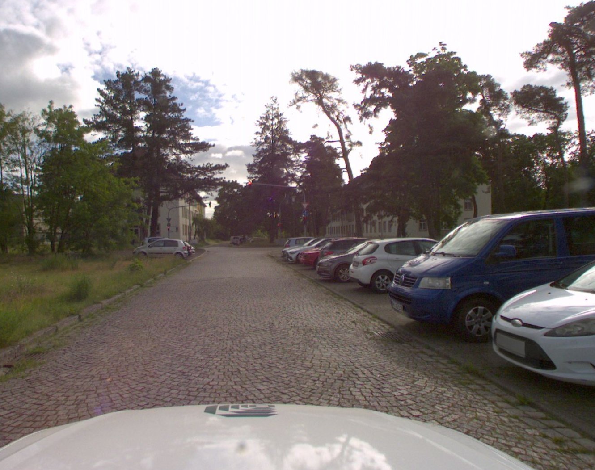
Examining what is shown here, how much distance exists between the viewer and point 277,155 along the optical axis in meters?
69.4

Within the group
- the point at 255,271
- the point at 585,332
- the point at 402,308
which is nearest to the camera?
the point at 585,332

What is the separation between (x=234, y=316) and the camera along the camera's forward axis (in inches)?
325

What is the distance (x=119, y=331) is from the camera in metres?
7.01

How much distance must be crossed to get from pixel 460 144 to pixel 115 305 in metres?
25.4

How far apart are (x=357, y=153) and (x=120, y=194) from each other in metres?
29.4

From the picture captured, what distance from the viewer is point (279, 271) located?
753 inches

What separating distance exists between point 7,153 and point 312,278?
905 inches

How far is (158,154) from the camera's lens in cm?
4396

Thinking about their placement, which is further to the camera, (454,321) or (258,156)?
(258,156)

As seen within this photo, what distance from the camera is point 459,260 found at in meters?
7.08

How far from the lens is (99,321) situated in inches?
316

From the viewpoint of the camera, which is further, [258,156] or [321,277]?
[258,156]

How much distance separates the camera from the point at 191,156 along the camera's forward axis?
50.1 metres

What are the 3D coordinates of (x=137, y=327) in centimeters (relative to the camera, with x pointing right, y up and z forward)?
(-286, -162, 733)

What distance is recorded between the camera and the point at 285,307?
30.9 feet

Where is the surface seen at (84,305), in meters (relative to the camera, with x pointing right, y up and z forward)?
(-4.75, -1.55, 9.00)

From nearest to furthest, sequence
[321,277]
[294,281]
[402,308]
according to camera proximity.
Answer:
1. [402,308]
2. [294,281]
3. [321,277]

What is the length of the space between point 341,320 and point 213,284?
658 cm

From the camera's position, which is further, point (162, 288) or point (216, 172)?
point (216, 172)

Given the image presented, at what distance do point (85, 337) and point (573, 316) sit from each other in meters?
6.49

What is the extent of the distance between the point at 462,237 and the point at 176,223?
72991mm

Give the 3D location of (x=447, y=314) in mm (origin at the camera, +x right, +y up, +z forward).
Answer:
(2178, -1185, 6891)
